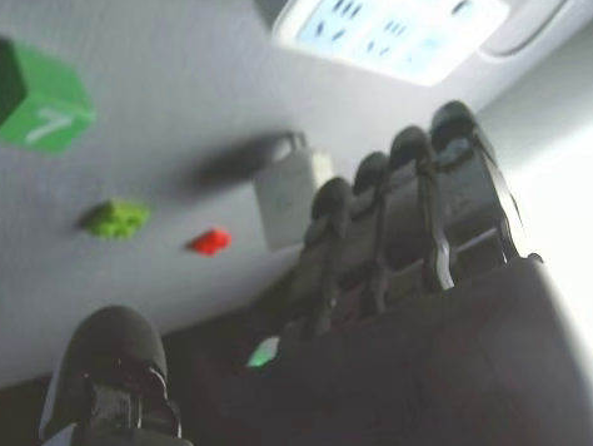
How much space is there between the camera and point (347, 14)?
0.19 m

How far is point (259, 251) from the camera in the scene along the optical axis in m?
0.54

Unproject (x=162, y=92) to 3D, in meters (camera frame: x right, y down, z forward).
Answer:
(-0.073, -0.071, 0.235)

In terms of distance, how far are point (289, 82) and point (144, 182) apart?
123mm

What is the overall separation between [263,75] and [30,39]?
0.12 meters

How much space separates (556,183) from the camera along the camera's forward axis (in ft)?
1.80

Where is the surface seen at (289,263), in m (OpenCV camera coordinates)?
(-0.011, 0.067, 0.664)

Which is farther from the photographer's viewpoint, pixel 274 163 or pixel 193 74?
pixel 274 163

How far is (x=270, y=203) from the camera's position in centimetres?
34.1

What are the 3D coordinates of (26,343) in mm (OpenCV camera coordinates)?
(-289, 130, 454)

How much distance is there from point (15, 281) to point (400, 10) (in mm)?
337

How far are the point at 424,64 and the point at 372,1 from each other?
0.08 meters

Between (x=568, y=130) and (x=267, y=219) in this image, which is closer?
(x=267, y=219)

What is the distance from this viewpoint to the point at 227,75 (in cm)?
24.6

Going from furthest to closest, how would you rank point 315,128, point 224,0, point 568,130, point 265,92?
point 568,130 → point 315,128 → point 265,92 → point 224,0

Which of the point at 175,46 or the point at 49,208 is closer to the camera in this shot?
the point at 175,46

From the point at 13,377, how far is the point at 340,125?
51.4 centimetres

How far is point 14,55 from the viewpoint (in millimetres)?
174

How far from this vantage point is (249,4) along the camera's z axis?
211mm

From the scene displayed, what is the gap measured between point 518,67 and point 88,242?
1.403 feet

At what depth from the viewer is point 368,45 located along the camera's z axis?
218mm

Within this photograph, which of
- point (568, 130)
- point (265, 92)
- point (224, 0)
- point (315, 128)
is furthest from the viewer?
point (568, 130)

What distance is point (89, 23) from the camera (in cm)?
18.5
